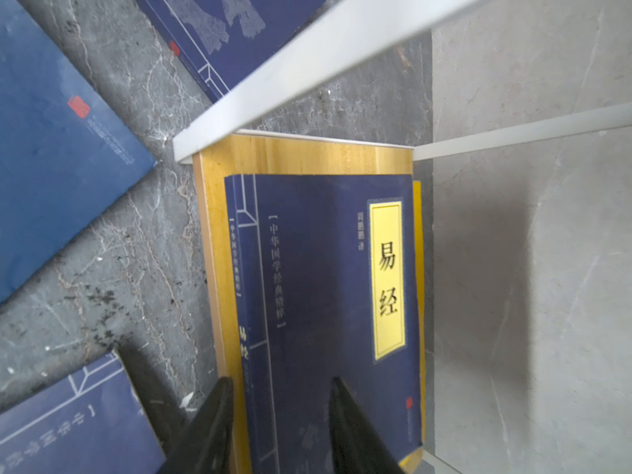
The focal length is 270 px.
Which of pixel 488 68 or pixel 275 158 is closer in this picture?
pixel 275 158

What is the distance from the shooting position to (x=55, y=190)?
98 mm

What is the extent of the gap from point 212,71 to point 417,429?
26.9 centimetres

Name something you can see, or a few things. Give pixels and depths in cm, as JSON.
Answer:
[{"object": "white frame bar", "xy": [288, 71], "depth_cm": 6.4}]

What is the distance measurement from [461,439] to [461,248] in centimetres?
25.3

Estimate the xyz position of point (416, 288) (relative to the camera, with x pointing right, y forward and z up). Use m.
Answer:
(0.070, 0.203, -0.035)

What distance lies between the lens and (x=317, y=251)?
0.136 meters

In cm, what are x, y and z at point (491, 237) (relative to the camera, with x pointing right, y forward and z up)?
(20.9, 35.4, -0.1)

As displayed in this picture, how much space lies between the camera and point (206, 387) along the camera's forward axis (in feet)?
0.519

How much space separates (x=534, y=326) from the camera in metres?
0.338

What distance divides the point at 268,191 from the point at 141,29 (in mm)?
109

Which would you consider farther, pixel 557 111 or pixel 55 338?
pixel 557 111

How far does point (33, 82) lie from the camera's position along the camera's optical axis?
89 millimetres

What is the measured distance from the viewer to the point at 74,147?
100mm

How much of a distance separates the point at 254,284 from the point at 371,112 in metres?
0.221

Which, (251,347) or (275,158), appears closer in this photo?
(251,347)

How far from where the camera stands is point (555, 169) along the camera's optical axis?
12.31 inches

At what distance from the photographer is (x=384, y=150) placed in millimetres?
222
